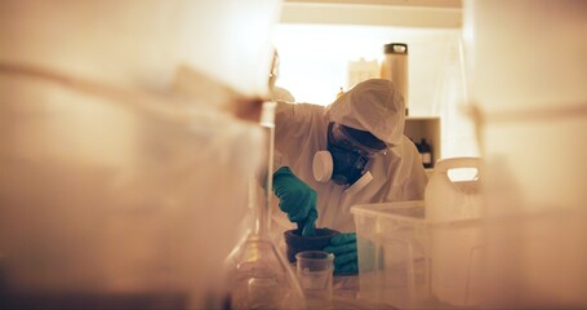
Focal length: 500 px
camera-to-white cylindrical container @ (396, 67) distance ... 2.17 m
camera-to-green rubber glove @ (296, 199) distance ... 1.12 m
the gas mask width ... 0.18 m
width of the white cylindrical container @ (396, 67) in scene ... 0.11 m
